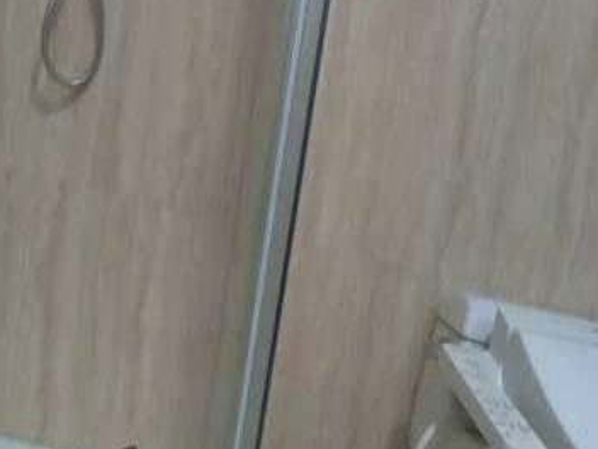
how far between point (338, 233) and point (330, 58)
(in inches)

Close to 11.2 inches.

Range to point (401, 305) (inches)?

Around 50.0 inches.

How far off is point (223, 392) from whoever took this picture (inches)?

44.8 inches, roughly.

What depth would a depth sensor at the camera report for point (330, 58) (inches)?

Estimated at 48.0 inches.

